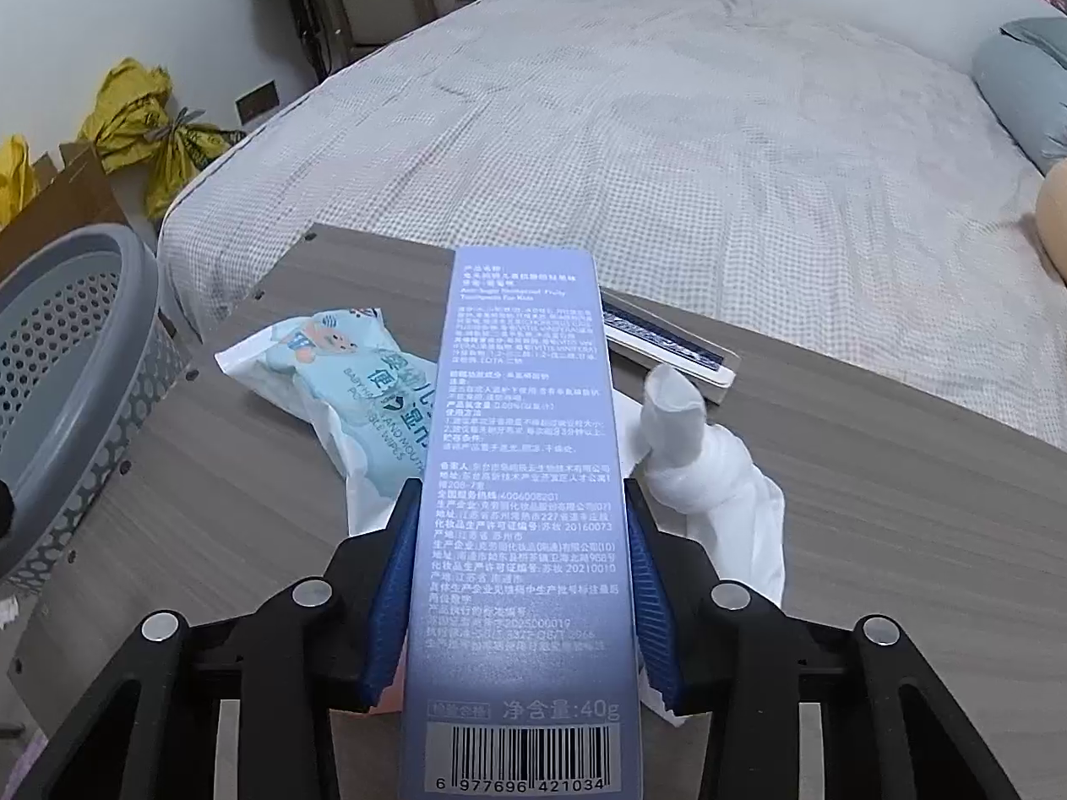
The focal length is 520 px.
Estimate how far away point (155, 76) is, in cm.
90.8
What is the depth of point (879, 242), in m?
0.395
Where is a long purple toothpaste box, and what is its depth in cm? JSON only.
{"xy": [519, 679], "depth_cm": 8.1}
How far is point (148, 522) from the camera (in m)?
0.173
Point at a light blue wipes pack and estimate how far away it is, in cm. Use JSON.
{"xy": [336, 370], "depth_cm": 16.5}
